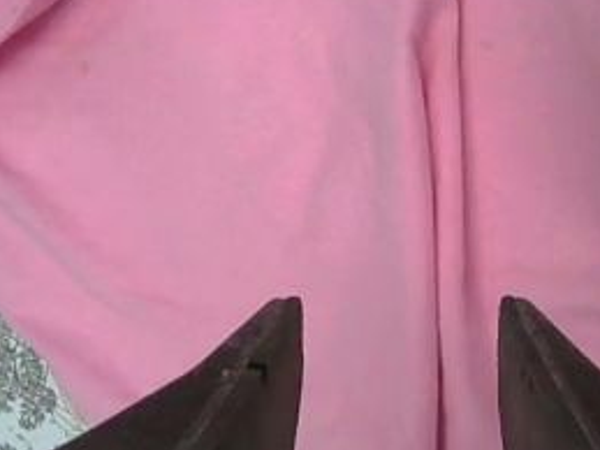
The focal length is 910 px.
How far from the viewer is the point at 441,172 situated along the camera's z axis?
0.27 metres

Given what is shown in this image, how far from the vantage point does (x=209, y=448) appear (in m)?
0.09

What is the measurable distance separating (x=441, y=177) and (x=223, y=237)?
0.09 meters

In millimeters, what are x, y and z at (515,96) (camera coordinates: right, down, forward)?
(65, -39, 269)

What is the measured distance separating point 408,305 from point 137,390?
0.12 metres

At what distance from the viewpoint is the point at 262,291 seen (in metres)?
0.32

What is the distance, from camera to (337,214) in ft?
0.98

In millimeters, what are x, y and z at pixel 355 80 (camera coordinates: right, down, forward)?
(18, -47, 291)

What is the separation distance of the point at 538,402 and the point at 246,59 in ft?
0.77

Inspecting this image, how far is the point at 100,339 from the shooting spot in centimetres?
35.0

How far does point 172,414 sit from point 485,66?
200 millimetres

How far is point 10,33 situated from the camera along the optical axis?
35.6 cm

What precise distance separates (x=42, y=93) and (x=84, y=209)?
0.164 feet

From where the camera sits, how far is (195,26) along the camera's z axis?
12.91 inches

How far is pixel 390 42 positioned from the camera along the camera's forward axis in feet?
0.89

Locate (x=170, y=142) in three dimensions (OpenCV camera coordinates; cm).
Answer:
(-4.6, -3.0, 33.5)

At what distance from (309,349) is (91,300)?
0.09 meters

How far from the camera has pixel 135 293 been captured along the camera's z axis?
342 millimetres
